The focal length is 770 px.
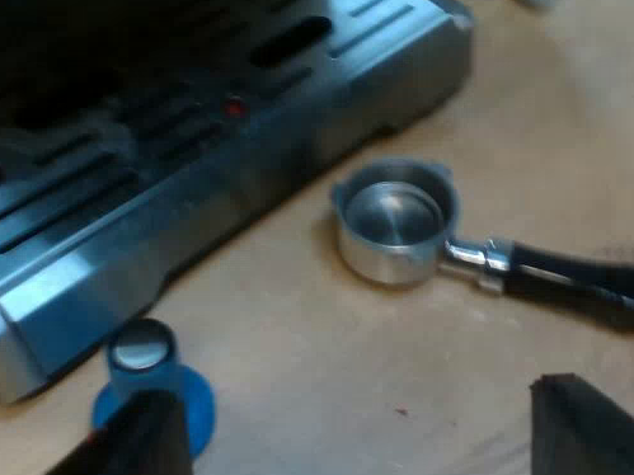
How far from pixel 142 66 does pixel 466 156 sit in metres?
0.18

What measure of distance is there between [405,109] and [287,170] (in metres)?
0.09

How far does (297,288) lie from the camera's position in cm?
38.0

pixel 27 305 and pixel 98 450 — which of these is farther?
pixel 27 305

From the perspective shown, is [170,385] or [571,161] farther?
[571,161]

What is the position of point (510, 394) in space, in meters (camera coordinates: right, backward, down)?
(0.090, -0.353, 0.073)

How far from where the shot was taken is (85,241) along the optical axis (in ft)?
1.05

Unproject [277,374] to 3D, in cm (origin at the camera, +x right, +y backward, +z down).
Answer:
(-1.8, -35.0, 6.3)

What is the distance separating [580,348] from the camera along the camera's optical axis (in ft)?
1.22

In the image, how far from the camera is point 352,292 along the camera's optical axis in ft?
1.25

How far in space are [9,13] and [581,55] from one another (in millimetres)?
346

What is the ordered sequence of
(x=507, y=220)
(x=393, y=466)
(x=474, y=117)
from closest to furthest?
(x=393, y=466)
(x=507, y=220)
(x=474, y=117)

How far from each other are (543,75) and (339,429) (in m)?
0.28

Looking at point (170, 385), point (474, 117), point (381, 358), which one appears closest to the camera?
point (170, 385)

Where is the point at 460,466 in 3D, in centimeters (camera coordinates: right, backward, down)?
(6.2, -33.0, 10.0)

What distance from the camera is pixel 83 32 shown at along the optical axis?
397 mm

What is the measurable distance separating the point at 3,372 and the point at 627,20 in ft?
1.50

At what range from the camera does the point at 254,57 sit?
0.40m

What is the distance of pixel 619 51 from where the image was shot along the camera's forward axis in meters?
0.52

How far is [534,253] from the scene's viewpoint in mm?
377

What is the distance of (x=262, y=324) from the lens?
36.6cm

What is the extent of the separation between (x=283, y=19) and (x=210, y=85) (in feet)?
0.21
